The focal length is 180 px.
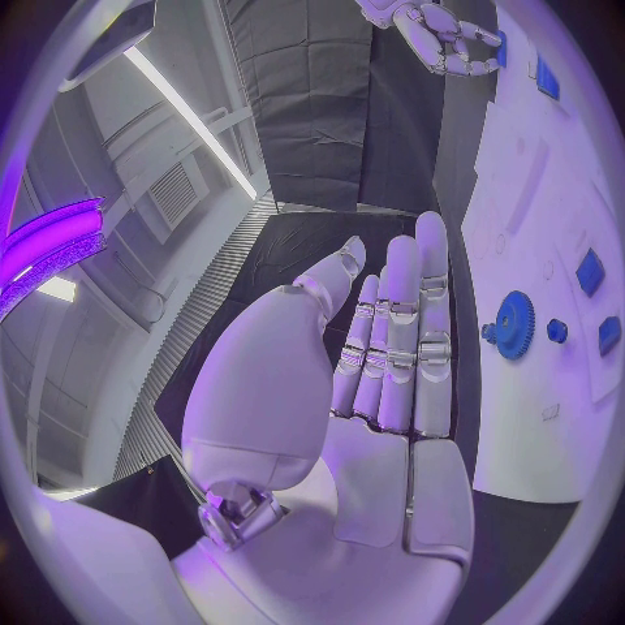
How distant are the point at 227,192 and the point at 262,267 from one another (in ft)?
5.024

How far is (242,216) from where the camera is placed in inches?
65.70

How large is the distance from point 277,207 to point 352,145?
0.925 m

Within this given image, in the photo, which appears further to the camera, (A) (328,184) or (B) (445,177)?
(A) (328,184)

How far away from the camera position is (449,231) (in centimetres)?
34.2

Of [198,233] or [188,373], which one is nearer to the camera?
[188,373]

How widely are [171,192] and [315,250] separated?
5.345 ft

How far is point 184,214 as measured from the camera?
4.891 ft

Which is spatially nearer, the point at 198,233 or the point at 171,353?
the point at 171,353

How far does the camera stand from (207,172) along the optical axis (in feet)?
5.473

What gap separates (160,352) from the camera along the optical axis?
99.2 centimetres

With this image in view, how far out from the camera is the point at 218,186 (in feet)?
6.177

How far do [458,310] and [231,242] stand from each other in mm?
1671

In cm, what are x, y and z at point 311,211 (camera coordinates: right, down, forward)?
(-3.1, -67.2, 137.9)

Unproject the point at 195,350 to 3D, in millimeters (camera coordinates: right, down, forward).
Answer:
(-694, 177, 884)

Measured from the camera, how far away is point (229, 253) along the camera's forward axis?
1384 millimetres

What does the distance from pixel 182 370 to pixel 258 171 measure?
8.764 feet

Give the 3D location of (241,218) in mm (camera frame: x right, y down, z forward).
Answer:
(-774, -794, 1662)

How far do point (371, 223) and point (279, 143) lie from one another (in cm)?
79.5

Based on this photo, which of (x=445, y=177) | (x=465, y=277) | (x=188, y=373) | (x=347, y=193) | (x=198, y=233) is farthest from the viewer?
(x=198, y=233)

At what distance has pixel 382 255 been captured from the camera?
0.946 m

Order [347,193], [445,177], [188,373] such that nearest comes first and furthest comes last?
[445,177], [188,373], [347,193]

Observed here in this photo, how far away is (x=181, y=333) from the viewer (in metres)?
1.034
